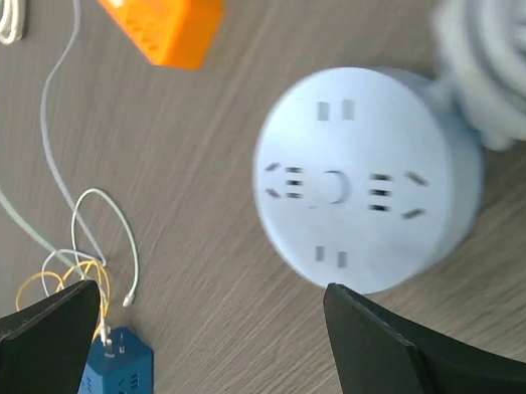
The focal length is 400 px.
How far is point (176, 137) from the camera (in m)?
0.30
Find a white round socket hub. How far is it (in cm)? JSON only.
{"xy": [368, 183], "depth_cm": 16.2}
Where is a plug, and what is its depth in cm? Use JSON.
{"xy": [118, 377], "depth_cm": 36.5}
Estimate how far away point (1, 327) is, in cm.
9.4
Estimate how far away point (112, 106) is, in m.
0.35
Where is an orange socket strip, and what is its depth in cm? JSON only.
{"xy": [171, 30], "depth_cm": 23.2}
